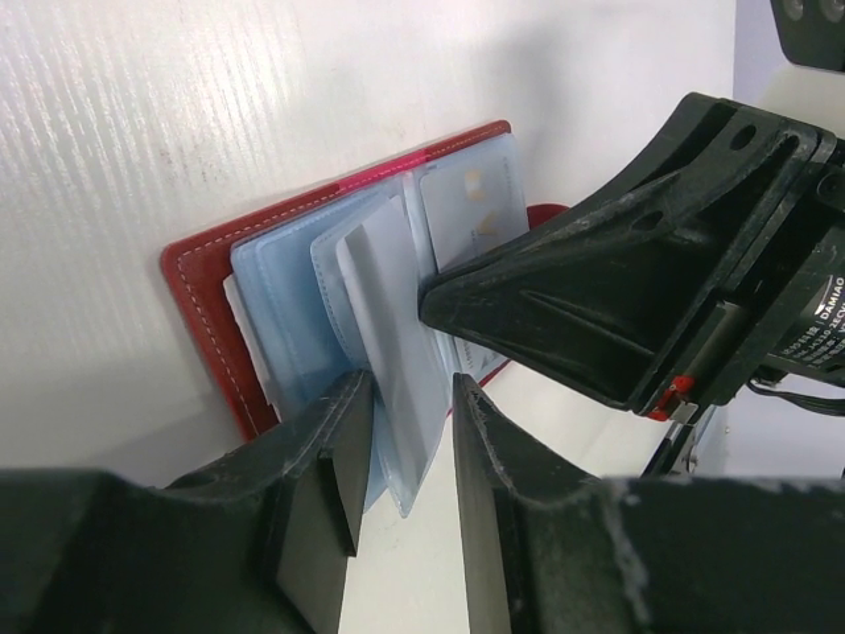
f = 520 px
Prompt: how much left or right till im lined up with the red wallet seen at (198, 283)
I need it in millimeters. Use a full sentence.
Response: The horizontal offset in the image from the tool tip to the red wallet seen at (198, 283) is 52 millimeters to the left.

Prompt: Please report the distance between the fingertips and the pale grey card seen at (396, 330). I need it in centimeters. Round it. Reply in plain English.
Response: Straight-line range from the fingertips to the pale grey card seen at (396, 330): 2 centimeters.

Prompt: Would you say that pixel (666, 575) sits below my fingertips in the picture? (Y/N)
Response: Y.

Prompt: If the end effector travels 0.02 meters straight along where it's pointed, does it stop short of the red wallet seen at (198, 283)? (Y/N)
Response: N

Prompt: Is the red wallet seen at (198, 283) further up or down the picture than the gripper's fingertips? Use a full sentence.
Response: In the picture, the red wallet seen at (198, 283) appears further up.

